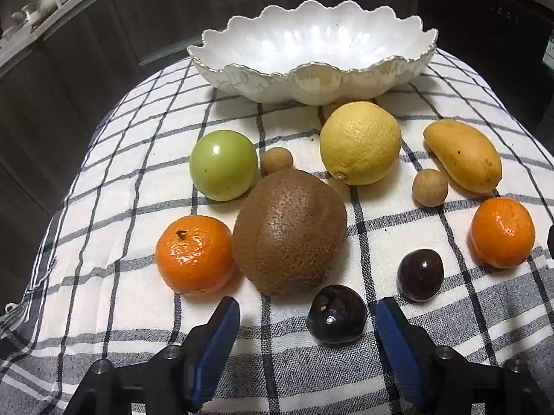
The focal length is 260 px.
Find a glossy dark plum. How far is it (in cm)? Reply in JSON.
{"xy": [336, 314], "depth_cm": 11.6}
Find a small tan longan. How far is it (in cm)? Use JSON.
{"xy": [277, 160], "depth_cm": 18.0}
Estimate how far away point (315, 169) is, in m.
0.20
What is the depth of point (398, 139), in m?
0.15
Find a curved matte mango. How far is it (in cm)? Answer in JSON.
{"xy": [465, 156], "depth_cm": 15.6}
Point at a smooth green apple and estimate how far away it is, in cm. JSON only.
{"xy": [223, 165], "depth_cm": 15.4}
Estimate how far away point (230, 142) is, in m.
0.16
